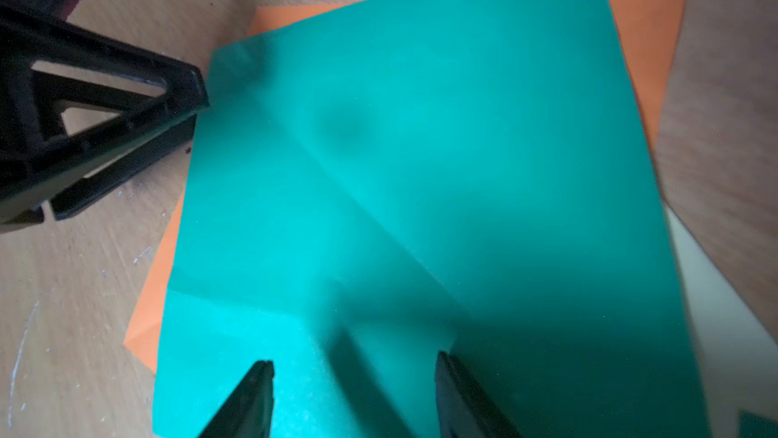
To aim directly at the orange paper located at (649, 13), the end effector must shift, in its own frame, up.
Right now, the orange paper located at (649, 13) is 14.7 centimetres from the gripper tips.
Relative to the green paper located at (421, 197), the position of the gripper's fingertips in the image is lower.
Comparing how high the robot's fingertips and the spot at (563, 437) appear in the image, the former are higher.
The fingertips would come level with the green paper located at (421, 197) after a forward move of 3.9 centimetres.
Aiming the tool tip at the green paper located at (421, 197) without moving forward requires 2.7 centimetres right and 3.9 centimetres up.
